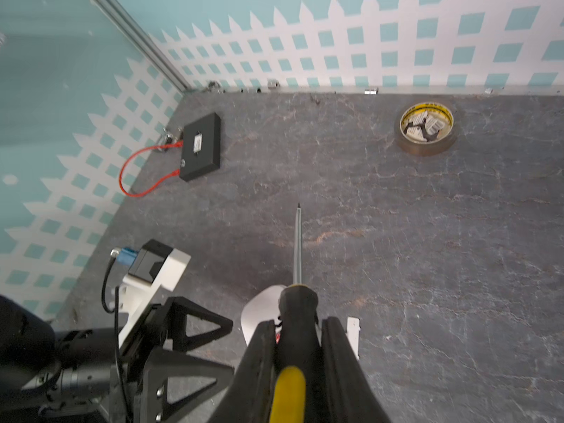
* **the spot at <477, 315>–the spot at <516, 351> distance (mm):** 48
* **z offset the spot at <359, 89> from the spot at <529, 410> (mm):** 266
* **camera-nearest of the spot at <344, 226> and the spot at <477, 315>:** spot at <477, 315>
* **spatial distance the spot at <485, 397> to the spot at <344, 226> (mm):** 260
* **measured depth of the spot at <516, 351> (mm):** 267
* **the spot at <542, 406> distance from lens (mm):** 245
